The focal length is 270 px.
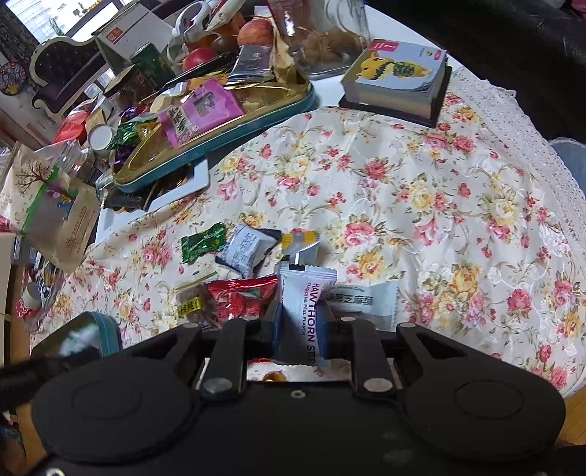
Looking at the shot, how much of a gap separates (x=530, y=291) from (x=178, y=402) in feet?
0.855

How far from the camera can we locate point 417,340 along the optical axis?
0.077m

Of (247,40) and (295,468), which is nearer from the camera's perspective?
(295,468)

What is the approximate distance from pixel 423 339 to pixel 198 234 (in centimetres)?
25.1

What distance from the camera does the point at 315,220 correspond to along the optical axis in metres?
0.259

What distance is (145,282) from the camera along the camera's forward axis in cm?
29.5

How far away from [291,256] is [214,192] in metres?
0.144

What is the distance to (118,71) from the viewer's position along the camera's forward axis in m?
0.392

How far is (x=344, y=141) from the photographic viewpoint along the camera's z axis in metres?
0.285

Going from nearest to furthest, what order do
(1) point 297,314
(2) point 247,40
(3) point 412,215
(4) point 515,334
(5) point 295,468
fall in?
(5) point 295,468 → (1) point 297,314 → (4) point 515,334 → (3) point 412,215 → (2) point 247,40

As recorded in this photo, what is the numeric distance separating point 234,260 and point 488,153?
0.281m

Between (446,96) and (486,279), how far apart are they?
0.237 m

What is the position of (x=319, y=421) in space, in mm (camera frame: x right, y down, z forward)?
(4, 37, 46)

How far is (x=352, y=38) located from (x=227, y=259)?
0.343m

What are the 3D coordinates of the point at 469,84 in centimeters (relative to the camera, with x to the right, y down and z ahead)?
(22.9, -21.1, 27.1)

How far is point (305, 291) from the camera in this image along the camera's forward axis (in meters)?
0.133

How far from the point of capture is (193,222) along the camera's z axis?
304 millimetres

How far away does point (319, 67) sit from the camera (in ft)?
1.138

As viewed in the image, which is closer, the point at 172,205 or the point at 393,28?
the point at 172,205

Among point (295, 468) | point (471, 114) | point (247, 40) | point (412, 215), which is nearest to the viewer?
point (295, 468)

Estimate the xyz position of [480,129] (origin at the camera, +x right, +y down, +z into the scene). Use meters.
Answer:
(0.207, -0.127, 0.246)

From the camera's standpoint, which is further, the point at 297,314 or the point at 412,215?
the point at 412,215

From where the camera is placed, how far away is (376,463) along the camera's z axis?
0.034 metres
